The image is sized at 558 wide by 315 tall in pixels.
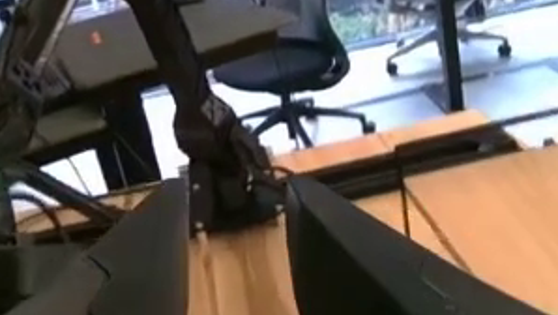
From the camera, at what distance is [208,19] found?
4.459 ft

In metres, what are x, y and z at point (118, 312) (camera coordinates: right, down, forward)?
(-0.016, 0.015, 0.060)

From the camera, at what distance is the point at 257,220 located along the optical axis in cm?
83.3

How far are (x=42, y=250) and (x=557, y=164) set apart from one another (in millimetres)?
436

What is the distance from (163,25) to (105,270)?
2.046 feet

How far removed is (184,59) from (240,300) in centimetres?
28.3

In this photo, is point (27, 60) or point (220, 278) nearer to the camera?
point (27, 60)

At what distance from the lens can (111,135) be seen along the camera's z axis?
1165 mm

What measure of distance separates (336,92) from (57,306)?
348.8 centimetres

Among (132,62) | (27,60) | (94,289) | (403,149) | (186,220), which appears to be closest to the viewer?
(94,289)

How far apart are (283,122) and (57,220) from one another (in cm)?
216.8

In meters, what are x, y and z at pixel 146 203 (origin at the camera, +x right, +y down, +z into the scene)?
(-0.020, 0.007, 0.091)

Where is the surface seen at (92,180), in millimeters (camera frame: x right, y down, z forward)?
(-374, 48, 1187)

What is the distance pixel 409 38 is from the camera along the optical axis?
3.914m

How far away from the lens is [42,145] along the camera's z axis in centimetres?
108.4

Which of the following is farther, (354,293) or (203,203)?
(203,203)

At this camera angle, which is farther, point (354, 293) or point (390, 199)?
point (390, 199)

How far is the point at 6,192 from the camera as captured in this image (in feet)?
1.519

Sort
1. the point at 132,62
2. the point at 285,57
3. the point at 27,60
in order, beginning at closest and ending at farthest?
the point at 27,60
the point at 132,62
the point at 285,57

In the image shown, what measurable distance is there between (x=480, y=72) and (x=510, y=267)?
3.157 m

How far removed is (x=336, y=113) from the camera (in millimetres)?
3103

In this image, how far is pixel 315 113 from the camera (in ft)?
10.204

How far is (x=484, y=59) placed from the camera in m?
3.588
